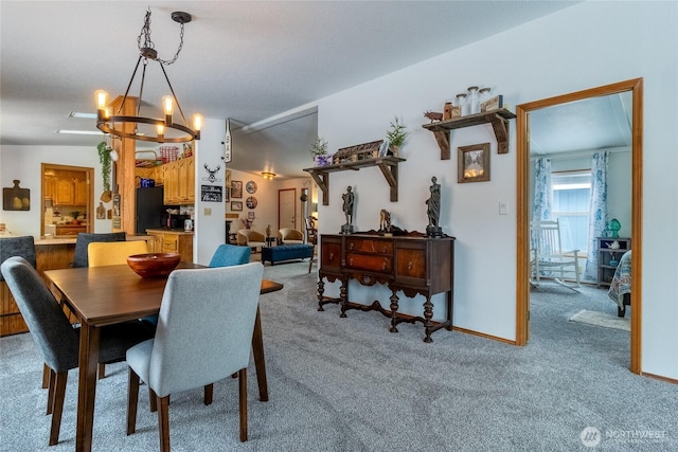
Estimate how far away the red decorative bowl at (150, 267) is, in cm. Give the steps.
Edges: (127, 263), (180, 261)
Actual span ≈ 31.8 cm
Span in pixels = √((180 − 127)² + (263 − 261)²) = 53 px
Focal length ≈ 360 px
Distance from the camera = focal length × actual span ÷ span in pixels = 360 × 31.8 ÷ 53 = 216.0 cm
